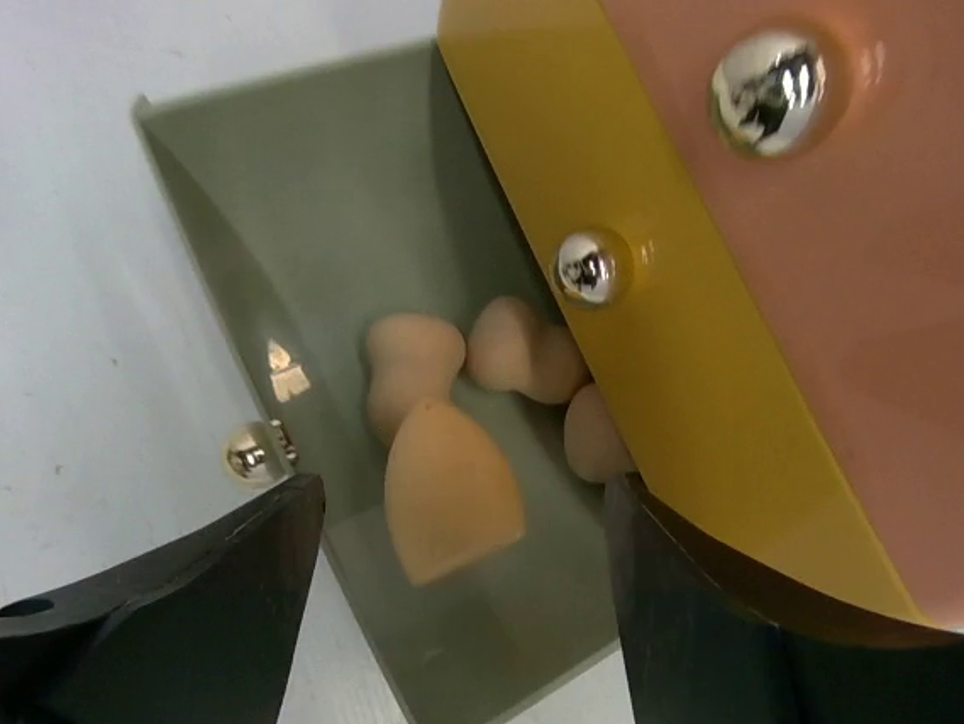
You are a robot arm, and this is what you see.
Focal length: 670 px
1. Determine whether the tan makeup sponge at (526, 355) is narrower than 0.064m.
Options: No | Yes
Yes
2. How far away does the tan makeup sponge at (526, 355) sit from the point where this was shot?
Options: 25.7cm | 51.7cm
25.7cm
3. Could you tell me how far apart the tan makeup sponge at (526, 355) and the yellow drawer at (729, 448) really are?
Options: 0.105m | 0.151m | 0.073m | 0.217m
0.105m
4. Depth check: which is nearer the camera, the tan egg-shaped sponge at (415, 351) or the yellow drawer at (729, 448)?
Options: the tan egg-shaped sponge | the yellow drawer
the yellow drawer
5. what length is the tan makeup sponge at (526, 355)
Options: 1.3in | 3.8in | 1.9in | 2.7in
1.9in
